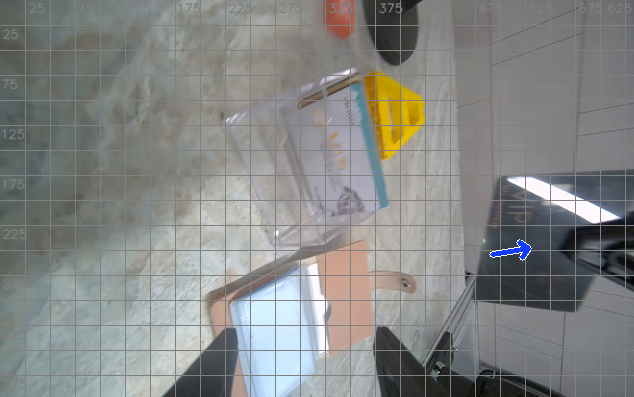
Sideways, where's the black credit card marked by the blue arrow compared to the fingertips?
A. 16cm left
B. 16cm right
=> B
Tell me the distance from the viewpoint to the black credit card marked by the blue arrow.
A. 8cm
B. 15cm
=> B
